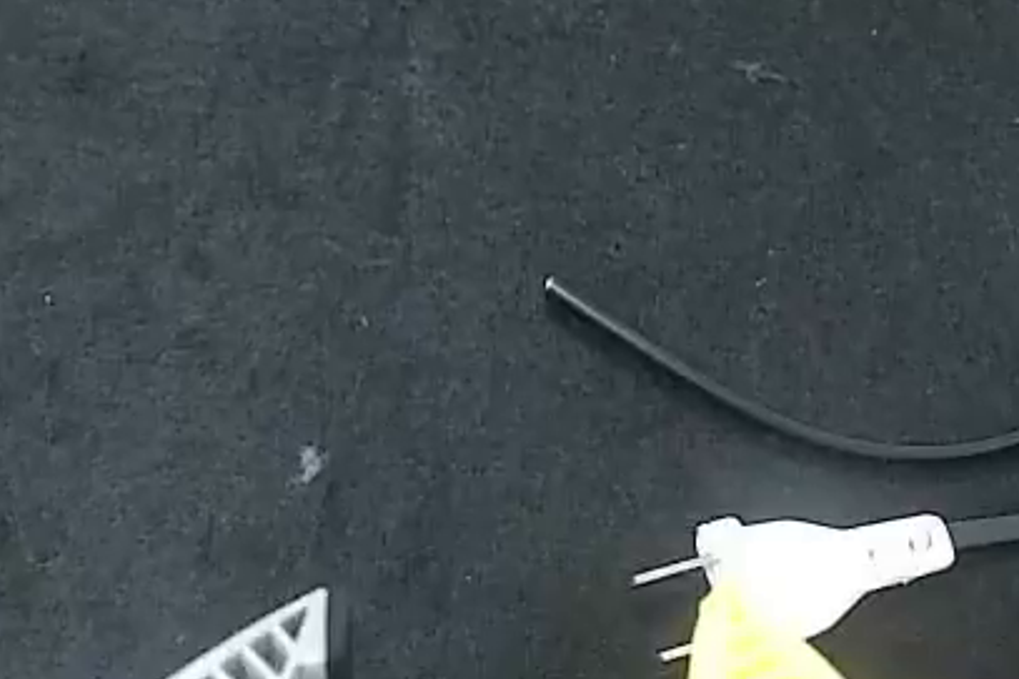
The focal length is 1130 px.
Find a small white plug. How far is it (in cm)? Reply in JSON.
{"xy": [802, 575], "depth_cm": 17.8}
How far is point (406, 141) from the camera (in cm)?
21.1
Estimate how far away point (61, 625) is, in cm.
18.6
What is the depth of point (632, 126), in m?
0.212
